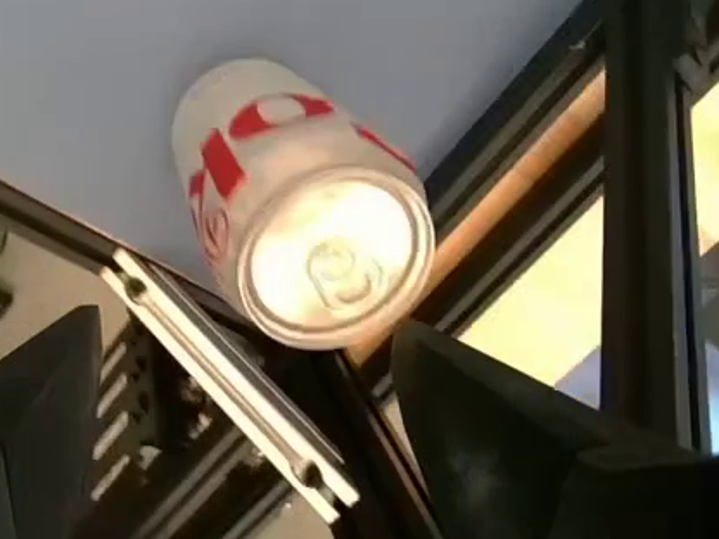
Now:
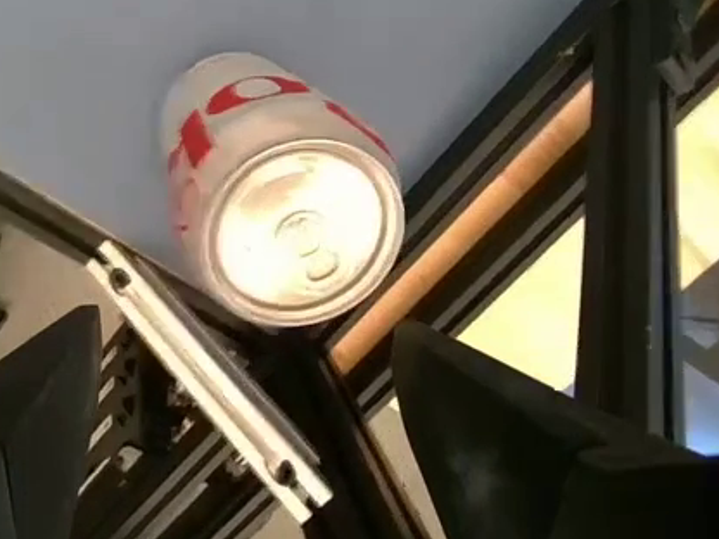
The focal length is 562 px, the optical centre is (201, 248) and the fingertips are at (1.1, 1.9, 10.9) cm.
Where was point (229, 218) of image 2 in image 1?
[261, 248]
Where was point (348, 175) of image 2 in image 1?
[379, 200]
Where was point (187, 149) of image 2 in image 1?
[212, 175]
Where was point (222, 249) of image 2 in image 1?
[255, 279]
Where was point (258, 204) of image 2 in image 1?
[289, 231]
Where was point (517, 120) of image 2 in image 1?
[528, 114]
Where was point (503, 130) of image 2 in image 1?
[515, 124]
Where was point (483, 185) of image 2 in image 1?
[495, 179]
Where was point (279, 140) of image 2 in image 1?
[311, 171]
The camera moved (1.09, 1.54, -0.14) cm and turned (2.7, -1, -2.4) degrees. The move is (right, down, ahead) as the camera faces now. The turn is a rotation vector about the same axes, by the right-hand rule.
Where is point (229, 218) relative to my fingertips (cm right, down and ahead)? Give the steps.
Same point in image 1: (261, 248)
Lens distortion: small
With the camera's turn undone = (261, 248) rotated by (-2.7, 1, 2.4) degrees = (270, 277)
Disparity in y = 277 - 218 = 59 px
Pixels from centre = 277 - 248 = 29 px
Depth = (focal length * move down - pixels from centre * move ahead) / disparity = (562 * 1.54 - 29 * (-0.14)) / 59 = (865.48 - (-4.06)) / 59 = 869.54 / 59 = 14.7 cm
Right of the camera = (x - centre x) * depth / focal length = (229 - 201) * 14.7 / 562 = 0.7 cm
Down from the camera = (y - centre y) * depth / focal length = (218 - 248) * 14.7 / 562 = -0.8 cm
Offset = (right, down, depth) - fingertips = (0.7, -0.8, 14.7) - (1.1, 1.9, 10.9) = (-0.4, -2.7, 3.8) cm
Between the fingers? no
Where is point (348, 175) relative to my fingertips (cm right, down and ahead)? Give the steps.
Same point in image 1: (379, 200)
Lens distortion: small
With the camera's turn undone = (379, 200) rotated by (-2.7, 1, 2.4) degrees = (391, 234)
Disparity in y = 234 - 175 = 59 px
Pixels from centre = 234 - 248 = -14 px
Depth = (focal length * move down - pixels from centre * move ahead) / disparity = (562 * 1.54 - (-14) * (-0.14)) / 59 = (865.48 - 1.96) / 59 = 863.52 / 59 = 14.6 cm
Right of the camera = (x - centre x) * depth / focal length = (348 - 201) * 14.6 / 562 = 3.8 cm
Down from the camera = (y - centre y) * depth / focal length = (175 - 248) * 14.6 / 562 = -1.9 cm
Offset = (right, down, depth) - fingertips = (3.8, -1.9, 14.6) - (1.1, 1.9, 10.9) = (2.7, -3.8, 3.7) cm
Between the fingers? no
